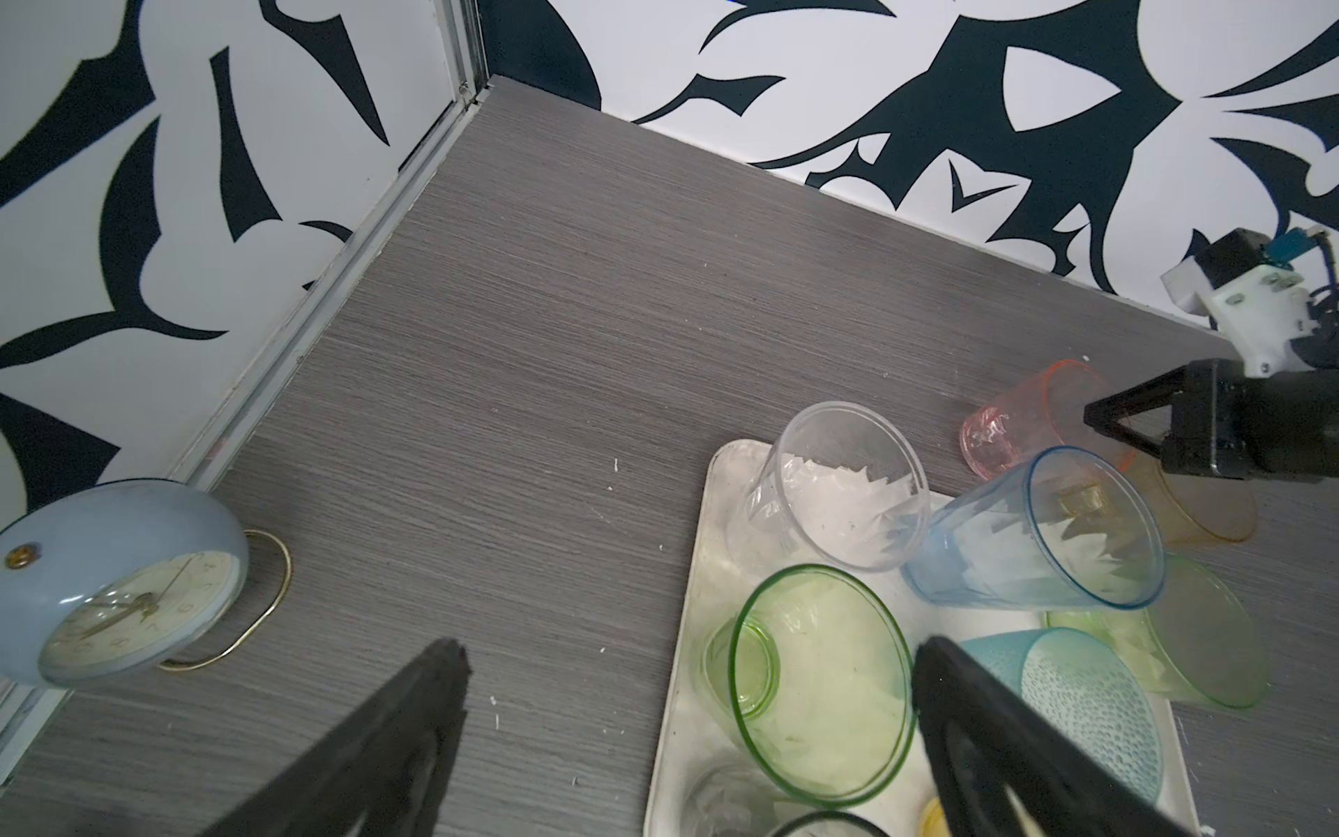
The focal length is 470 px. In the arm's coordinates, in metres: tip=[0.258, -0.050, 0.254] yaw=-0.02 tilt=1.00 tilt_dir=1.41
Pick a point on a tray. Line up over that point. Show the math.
Tray: pixel (694, 745)
Going straight down, the gripper lands at: (603, 679)
Error right in the picture ≈ 0.059 m
Error up in the picture ≈ -0.034 m
Picture right, in the arm's axes = (cos(yaw), sin(yaw)) = (cos(-0.02), sin(-0.02)) = (1.000, -0.020)
Picture up, in the arm's axes = (-sin(yaw), cos(yaw)) = (0.020, 1.000)
Move = error right × picture right + error up × picture up = 0.059 × (1.000, -0.020) + (-0.034) × (0.020, 1.000) = (0.058, -0.035) m
Goal = tip + move = (0.258, -0.050) + (0.058, -0.035) = (0.316, -0.085) m
Length of the move = √(0.058² + (-0.035)²) = 0.068 m
Lined up to begin with (within 0.02 m)? 0.068 ≥ 0.02, so no
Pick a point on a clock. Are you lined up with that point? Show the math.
Clock: pixel (160, 579)
Going straight down, the gripper lands at: (603, 679)
Error right in the picture ≈ -0.217 m
Error up in the picture ≈ 0.039 m
Picture right, in the arm's axes = (cos(yaw), sin(yaw)) = (cos(-0.02), sin(-0.02)) = (1.000, -0.020)
Picture up, in the arm's axes = (-sin(yaw), cos(yaw)) = (0.020, 1.000)
Move = error right × picture right + error up × picture up = -0.217 × (1.000, -0.020) + 0.039 × (0.020, 1.000) = (-0.216, 0.043) m
Goal = tip + move = (0.258, -0.050) + (-0.216, 0.043) = (0.042, -0.007) m
Length of the move = √((-0.216)² + 0.043²) = 0.220 m
Lined up (within 0.02 m)? 0.220 ≥ 0.02, so no
